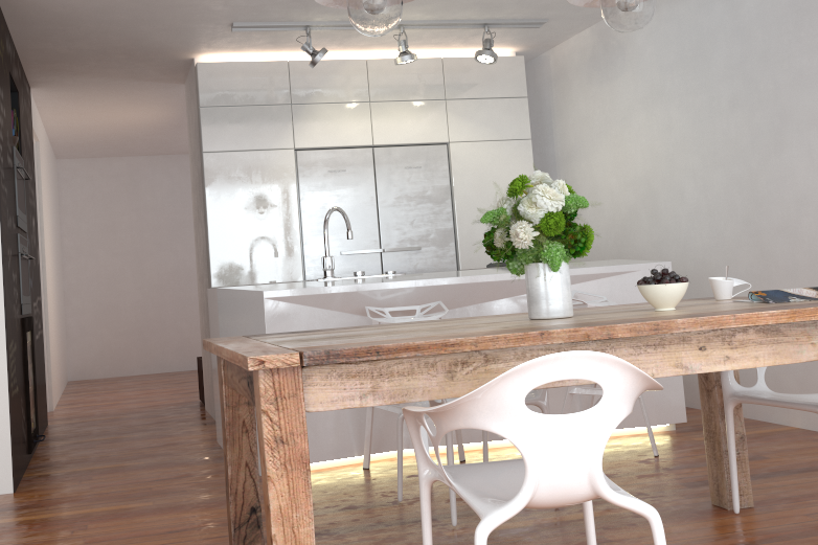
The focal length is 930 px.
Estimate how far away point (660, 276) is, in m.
2.734
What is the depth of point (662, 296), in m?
2.739
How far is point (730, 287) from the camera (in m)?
3.112
